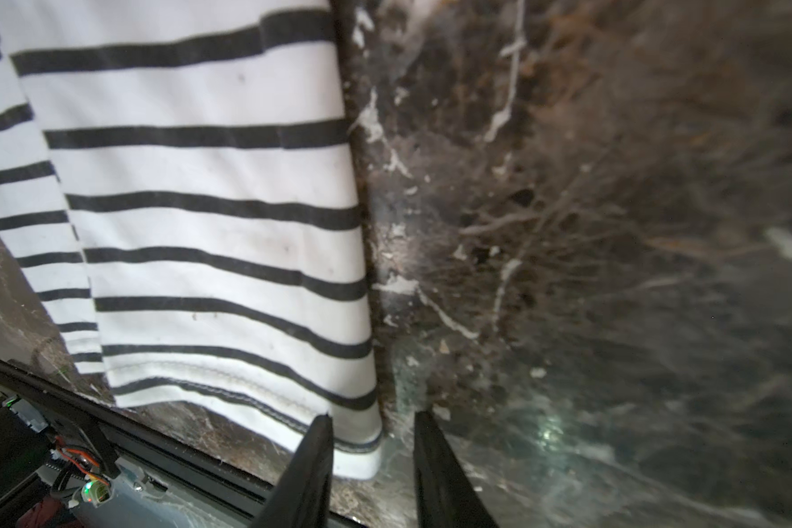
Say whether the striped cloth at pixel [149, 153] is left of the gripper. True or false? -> true
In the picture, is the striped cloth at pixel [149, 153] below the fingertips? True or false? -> false
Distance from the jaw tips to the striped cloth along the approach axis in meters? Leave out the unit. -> 0.023
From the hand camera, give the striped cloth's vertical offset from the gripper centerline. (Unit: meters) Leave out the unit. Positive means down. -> -0.075
